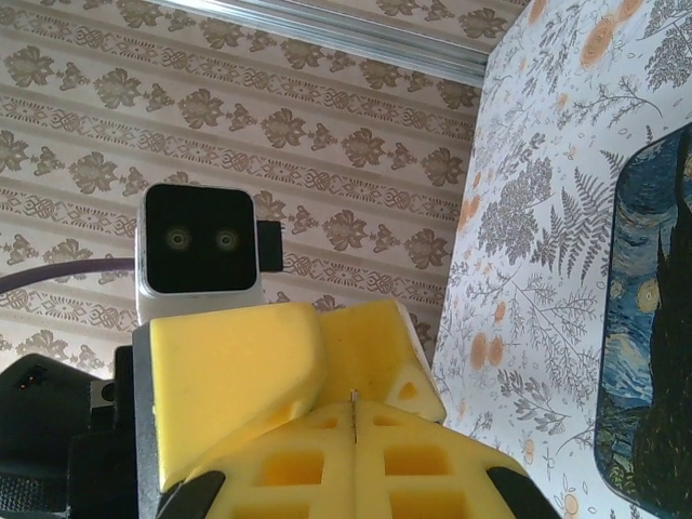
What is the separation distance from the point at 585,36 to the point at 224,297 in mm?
396

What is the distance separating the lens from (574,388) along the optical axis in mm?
285

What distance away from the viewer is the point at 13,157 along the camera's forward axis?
646 mm

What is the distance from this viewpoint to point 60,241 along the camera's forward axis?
2.110 ft

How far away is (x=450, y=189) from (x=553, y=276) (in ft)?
1.279

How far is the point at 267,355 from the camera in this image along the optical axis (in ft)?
0.253

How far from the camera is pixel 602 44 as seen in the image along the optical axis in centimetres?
34.1

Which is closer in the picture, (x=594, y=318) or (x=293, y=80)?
(x=594, y=318)

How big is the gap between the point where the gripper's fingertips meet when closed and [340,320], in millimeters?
24

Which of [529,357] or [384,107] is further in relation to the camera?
[384,107]

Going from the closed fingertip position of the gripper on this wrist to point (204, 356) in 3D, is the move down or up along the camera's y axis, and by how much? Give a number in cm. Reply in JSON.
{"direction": "up", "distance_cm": 1.7}

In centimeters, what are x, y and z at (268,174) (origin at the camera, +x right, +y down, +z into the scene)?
(-13.0, -13.7, 68.4)

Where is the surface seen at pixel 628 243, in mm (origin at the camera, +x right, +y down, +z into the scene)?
(108, -6, 161)

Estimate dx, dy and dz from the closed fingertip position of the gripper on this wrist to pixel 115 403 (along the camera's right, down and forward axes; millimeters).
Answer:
(-74, 9, 36)

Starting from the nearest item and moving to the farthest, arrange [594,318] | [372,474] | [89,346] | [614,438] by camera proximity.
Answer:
[372,474]
[614,438]
[594,318]
[89,346]

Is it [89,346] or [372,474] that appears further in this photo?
[89,346]

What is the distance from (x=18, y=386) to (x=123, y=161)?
0.571 meters

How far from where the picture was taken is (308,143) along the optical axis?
0.694m

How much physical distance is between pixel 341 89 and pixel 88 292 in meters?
0.516

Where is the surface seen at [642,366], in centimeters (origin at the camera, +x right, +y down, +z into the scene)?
(10.0, 3.7, 14.3)

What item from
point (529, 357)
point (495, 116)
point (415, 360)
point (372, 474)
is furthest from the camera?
point (495, 116)

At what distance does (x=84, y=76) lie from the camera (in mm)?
667

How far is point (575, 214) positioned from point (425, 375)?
29.3 cm

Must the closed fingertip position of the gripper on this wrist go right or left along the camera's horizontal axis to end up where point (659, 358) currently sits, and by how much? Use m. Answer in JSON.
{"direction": "right", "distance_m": 0.101}

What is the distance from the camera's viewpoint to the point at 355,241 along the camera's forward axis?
2.256 feet

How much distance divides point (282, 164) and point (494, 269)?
1.276ft

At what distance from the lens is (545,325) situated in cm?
33.7
